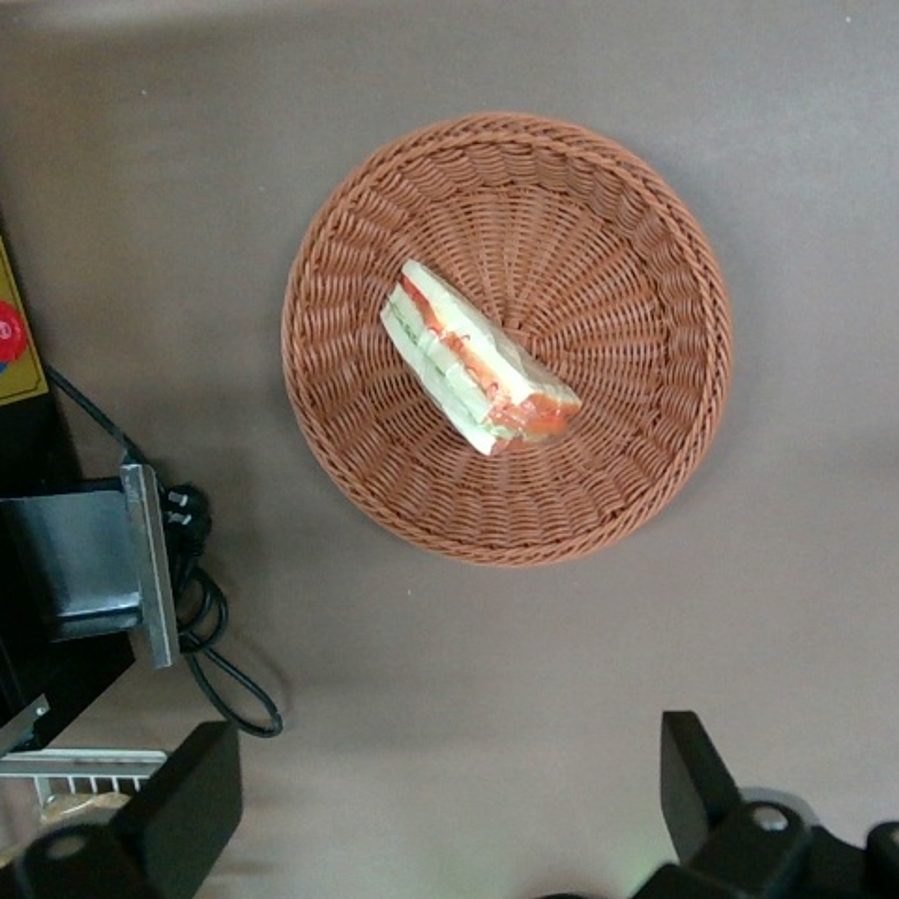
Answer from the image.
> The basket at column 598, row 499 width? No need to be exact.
~292 mm
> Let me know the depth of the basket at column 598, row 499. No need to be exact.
~525 mm
